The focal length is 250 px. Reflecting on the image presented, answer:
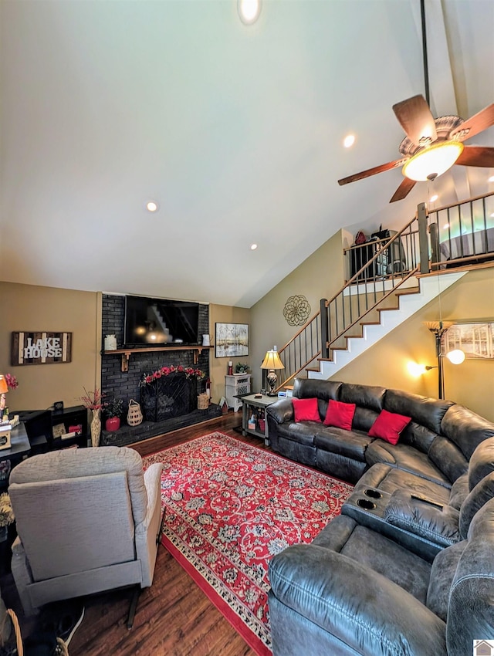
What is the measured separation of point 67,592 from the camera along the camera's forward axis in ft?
4.86

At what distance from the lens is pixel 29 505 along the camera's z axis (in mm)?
1316

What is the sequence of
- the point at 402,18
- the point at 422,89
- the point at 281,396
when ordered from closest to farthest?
the point at 402,18 → the point at 422,89 → the point at 281,396

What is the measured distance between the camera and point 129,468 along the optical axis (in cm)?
143

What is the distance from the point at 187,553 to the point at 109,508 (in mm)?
993

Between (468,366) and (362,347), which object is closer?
(468,366)

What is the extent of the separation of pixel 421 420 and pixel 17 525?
3490mm

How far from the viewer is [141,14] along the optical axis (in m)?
1.75

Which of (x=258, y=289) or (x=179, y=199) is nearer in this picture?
(x=179, y=199)

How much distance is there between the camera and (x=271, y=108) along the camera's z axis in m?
2.56

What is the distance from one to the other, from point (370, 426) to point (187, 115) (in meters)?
4.02

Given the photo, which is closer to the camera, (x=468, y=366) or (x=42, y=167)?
(x=42, y=167)

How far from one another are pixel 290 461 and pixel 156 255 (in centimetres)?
353

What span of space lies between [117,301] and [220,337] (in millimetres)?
2321

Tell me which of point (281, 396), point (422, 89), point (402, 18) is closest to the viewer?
point (402, 18)

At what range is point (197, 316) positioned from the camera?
5289 millimetres

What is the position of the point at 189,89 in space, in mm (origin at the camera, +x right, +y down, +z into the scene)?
(-509, -2108, 2240)

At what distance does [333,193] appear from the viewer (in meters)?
3.97

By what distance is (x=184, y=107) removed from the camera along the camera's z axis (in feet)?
7.72

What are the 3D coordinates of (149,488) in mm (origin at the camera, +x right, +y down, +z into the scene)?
(-728, 1200, 1887)

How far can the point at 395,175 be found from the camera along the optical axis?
412 cm

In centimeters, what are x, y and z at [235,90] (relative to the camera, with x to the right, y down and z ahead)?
(-11, -219, 234)

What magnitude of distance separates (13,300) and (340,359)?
476 centimetres
